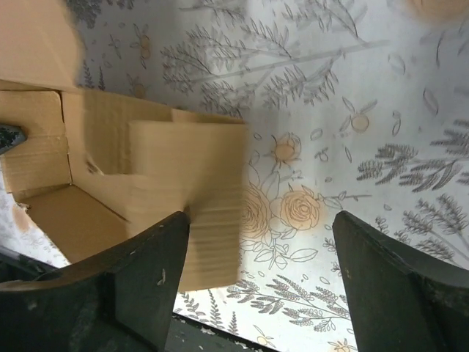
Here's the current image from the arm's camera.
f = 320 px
The straight-line distance between the gripper tips and the paper box @ column 124, row 160 is 0.07 m.
